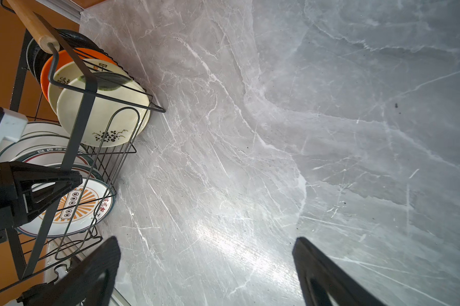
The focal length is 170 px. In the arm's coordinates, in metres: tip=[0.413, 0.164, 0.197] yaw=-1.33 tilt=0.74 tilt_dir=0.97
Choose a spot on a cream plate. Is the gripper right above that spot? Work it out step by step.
Cream plate: at (96, 191)
Going straight down, the gripper lands at: (271, 191)
Offset right in the picture ~ -0.390 m
Offset up in the picture ~ -0.027 m
Picture right, in the arm's axes = (cos(yaw), sin(yaw)) = (cos(-1.33), sin(-1.33)) = (0.238, -0.971)
Picture up, in the arm's axes = (-sin(yaw), cos(yaw)) = (0.971, 0.238)
Move = offset right * picture right + offset up * picture up = -0.390 * (0.238, -0.971) + (-0.027) * (0.971, 0.238) = (-0.119, 0.372) m
Goal = tip + move = (0.413, 0.164) + (-0.119, 0.372) = (0.294, 0.536) m
Distance to move = sqrt((-0.119)**2 + 0.372**2) = 0.391 m
Lined up (within 0.02 m)? 0.391 >= 0.02, so no
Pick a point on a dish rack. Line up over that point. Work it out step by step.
Dish rack: at (116, 155)
Going straight down, the gripper lands at: (271, 191)
Offset right in the picture ~ -0.384 m
Offset up in the picture ~ 0.054 m
Picture right, in the arm's axes = (cos(yaw), sin(yaw)) = (cos(-1.33), sin(-1.33)) = (0.238, -0.971)
Picture up, in the arm's axes = (-sin(yaw), cos(yaw)) = (0.971, 0.238)
Move = offset right * picture right + offset up * picture up = -0.384 * (0.238, -0.971) + 0.054 * (0.971, 0.238) = (-0.039, 0.386) m
Goal = tip + move = (0.413, 0.164) + (-0.039, 0.386) = (0.374, 0.550) m
Distance to move = sqrt((-0.039)**2 + 0.386**2) = 0.388 m
Lined up to begin with (within 0.02 m)? 0.388 >= 0.02, so no
